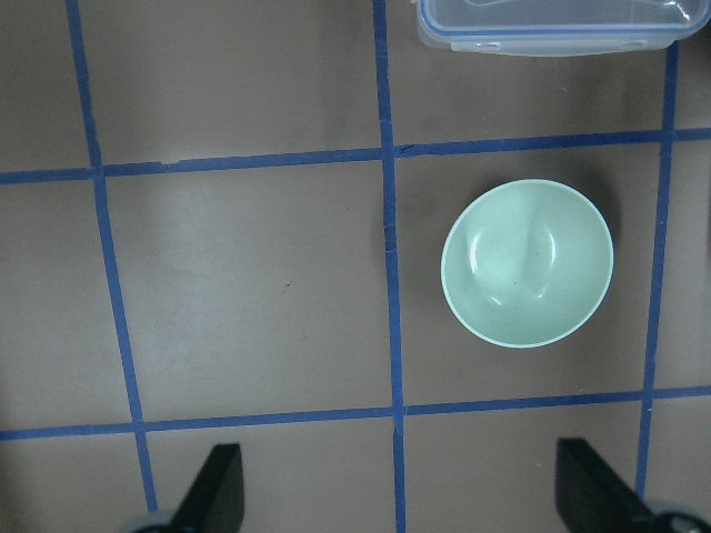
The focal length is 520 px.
gripper-frame vertical shift to the green bowl at (527, 255) (centimeters; use signs: + is up): 3.4
end effector lateral offset to the green bowl at (527, 255) (centimeters; count right as positive): 13.5
the green bowl at (527, 255) ahead of fingertips along the approach axis (centimeters): 29.8
